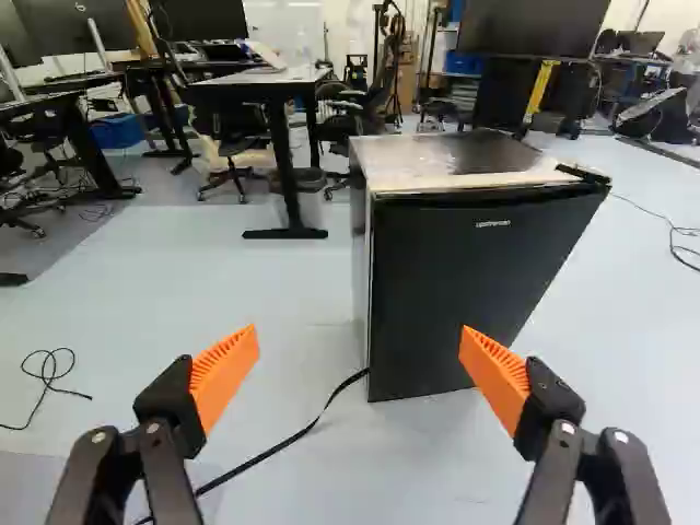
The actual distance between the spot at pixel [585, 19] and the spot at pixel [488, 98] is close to 1.23 m.
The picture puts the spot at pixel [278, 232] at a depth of 1.68 m.
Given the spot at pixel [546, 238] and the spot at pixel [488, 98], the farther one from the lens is the spot at pixel [488, 98].
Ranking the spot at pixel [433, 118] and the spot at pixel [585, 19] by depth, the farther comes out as the spot at pixel [433, 118].
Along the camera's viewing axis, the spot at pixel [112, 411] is 0.88 m out.
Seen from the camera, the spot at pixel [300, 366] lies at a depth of 1.03 m.
